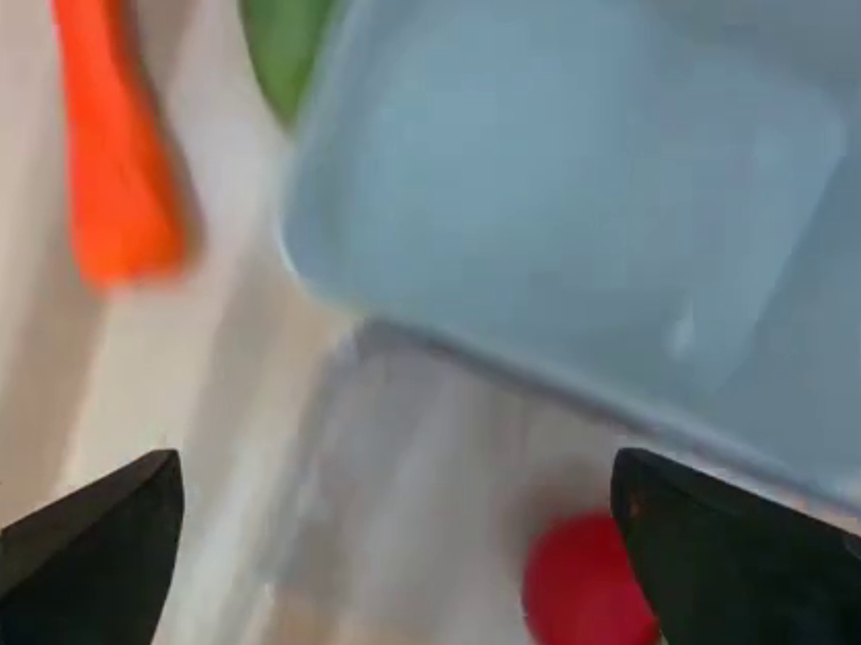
> Imagine looking back at the camera from the far side of the scene. Would the red tomato at (592, 625) be on your left or right compared to the carrot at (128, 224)?
A: left B: right
A
> Using screen coordinates where y increases downward, is the dy needed to move a cursor from the carrot to the red tomato at (592, 625) negative or positive?
A: positive B: negative
A
> Which appears later when sweeping across the photo from right to left, the red tomato at (592, 625) or the carrot?
A: the red tomato B: the carrot
B
